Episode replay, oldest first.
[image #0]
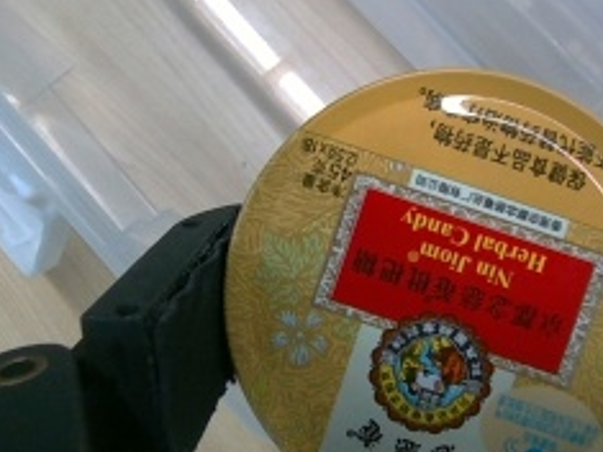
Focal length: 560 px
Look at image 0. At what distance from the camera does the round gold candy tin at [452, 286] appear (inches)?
3
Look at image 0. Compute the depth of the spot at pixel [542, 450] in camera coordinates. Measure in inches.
3
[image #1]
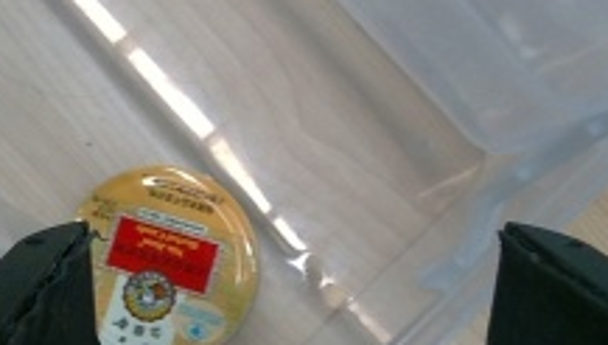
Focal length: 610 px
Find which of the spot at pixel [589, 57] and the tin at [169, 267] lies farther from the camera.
spot at pixel [589, 57]
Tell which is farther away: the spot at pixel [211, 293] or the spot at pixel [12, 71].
spot at pixel [12, 71]
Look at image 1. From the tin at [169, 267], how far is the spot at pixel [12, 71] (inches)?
4
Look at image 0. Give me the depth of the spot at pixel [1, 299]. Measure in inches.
11
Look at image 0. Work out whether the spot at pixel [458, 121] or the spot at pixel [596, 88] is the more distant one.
spot at pixel [596, 88]
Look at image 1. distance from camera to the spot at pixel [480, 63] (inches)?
11
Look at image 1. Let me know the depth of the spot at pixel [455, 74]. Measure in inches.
11
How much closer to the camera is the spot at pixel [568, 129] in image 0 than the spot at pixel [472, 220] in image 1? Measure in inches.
7
